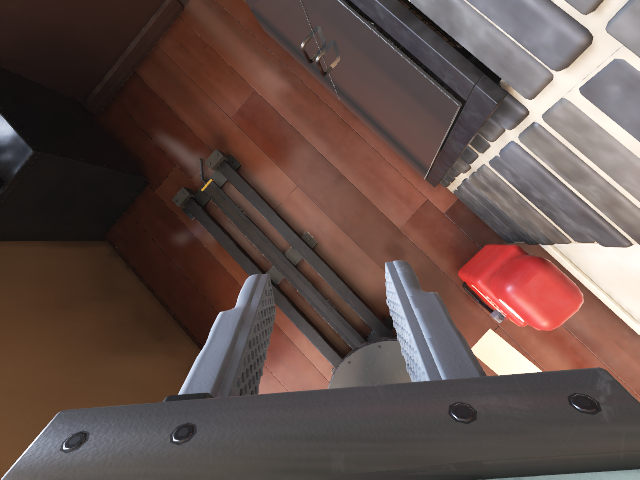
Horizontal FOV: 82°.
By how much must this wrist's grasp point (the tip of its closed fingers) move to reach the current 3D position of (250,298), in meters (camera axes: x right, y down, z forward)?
(-0.030, 0.001, -0.023)

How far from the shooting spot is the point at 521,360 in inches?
47.11

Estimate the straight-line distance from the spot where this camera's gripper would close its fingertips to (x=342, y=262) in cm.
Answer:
115.6

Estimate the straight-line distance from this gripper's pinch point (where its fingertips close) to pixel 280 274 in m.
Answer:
1.199

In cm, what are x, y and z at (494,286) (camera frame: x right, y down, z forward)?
(41.0, 10.9, 86.4)

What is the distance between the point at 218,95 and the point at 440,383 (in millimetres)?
1520

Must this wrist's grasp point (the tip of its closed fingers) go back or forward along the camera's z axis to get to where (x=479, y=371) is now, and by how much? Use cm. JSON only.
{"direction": "back", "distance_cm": 7.2}

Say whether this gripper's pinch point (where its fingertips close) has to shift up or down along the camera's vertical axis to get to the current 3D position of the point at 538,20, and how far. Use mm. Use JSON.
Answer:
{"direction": "up", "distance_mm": 227}

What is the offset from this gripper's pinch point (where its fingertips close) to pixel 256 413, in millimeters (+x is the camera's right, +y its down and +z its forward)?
(-16, 12, -93)

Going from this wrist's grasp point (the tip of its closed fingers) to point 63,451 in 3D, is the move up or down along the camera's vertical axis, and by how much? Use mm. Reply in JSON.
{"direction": "down", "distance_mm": 17}

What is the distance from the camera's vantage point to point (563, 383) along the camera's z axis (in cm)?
6.8

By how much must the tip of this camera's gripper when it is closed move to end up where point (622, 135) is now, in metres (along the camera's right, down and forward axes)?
(0.323, -0.134, 0.234)

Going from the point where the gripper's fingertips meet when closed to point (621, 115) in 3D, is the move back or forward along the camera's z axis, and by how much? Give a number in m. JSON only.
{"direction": "forward", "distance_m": 0.209}

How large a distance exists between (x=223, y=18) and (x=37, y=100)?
715 millimetres

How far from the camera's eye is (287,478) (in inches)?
2.24

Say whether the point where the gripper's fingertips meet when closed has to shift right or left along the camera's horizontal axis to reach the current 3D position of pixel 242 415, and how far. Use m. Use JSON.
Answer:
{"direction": "left", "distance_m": 0.019}

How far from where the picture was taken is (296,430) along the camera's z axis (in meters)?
0.065

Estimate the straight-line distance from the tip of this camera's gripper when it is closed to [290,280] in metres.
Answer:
1.175

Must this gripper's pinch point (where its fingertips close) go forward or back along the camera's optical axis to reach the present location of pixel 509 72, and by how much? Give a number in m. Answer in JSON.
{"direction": "forward", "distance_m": 0.289}

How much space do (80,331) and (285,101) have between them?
39.54 inches
